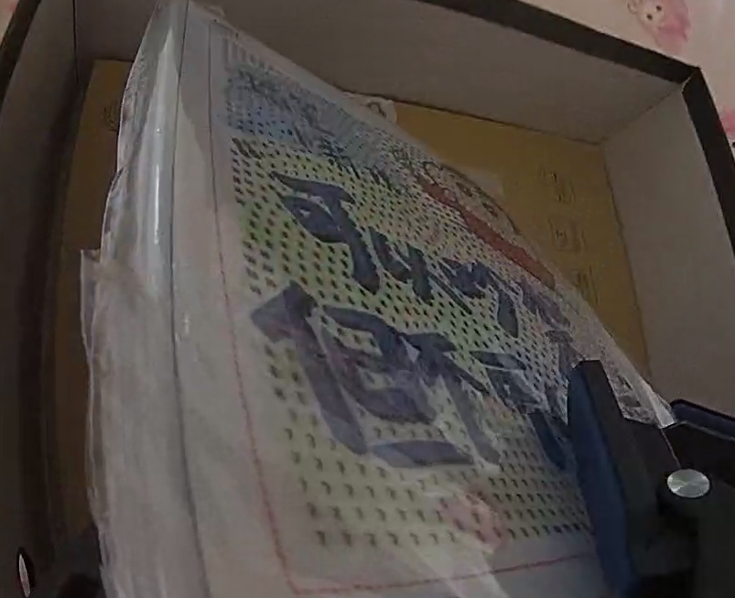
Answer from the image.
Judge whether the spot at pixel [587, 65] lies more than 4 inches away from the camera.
yes

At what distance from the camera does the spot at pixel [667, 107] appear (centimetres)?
Approximately 24.2 centimetres.

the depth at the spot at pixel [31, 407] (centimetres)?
Maybe 15.5 centimetres.

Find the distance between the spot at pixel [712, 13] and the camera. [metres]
Estimated at 0.397 metres.

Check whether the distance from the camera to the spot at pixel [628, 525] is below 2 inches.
no

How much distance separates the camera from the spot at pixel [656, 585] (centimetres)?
The spot at pixel [656, 585] sits about 6.0 centimetres away.

